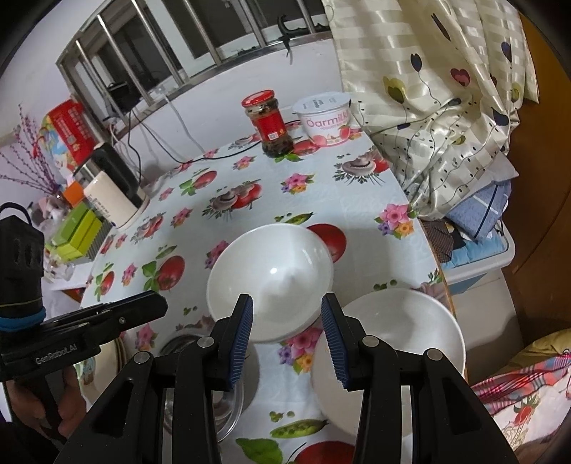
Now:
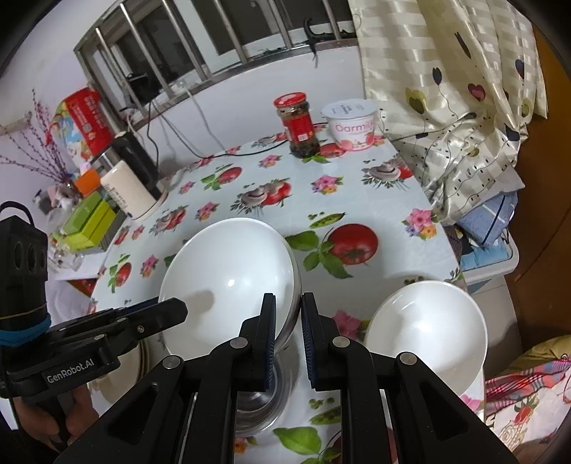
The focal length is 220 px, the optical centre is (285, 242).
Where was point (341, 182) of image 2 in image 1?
[311, 180]
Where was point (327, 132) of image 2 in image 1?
[302, 129]
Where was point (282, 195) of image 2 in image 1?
[251, 197]
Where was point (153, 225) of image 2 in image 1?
[134, 233]
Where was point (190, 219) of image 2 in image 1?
[166, 226]
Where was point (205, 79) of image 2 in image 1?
[181, 84]
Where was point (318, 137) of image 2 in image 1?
[292, 135]
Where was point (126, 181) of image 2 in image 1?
[107, 191]
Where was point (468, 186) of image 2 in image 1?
[455, 176]
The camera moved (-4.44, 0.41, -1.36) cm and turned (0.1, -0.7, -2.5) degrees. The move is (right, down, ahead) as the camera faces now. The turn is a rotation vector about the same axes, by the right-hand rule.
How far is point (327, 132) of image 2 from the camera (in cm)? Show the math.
Same point in image 1: (302, 129)
Lens distortion: too large to triangulate
Estimated depth: about 49.2 cm
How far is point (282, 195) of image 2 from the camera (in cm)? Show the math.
Same point in image 1: (251, 197)
Lens distortion: small
With the camera's turn undone = (251, 197) rotated by (-0.1, 0.7, 2.5) degrees = (256, 196)
Disparity in x = 256 - 282 = -26 px
Pixels from centre = 256 - 285 = -29 px
Depth = (focal length * move right - pixels from centre * move ahead) / disparity = (220 * (-4.44) - (-29) * (-1.36)) / (-26) = (-976.8 - 39.44) / (-26) = -1016.24 / (-26) = 39.1 cm
